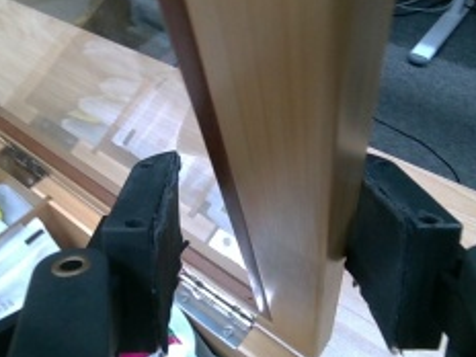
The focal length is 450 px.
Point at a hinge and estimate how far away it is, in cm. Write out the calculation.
Pixel: (206, 306)
Opposite edges: (201, 322), (221, 294)
Apparent size = sqrt((221 - 201)**2 + (322 - 294)**2) = 34 px
Actual size ~ 1.4 cm
Depth = focal length * actual size / apparent size = 450 * 1.4 / 34 = 18.5 cm
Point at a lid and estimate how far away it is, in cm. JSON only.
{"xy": [263, 83], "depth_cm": 5.4}
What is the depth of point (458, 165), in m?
1.207
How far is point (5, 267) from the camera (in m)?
0.213
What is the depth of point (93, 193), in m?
0.224
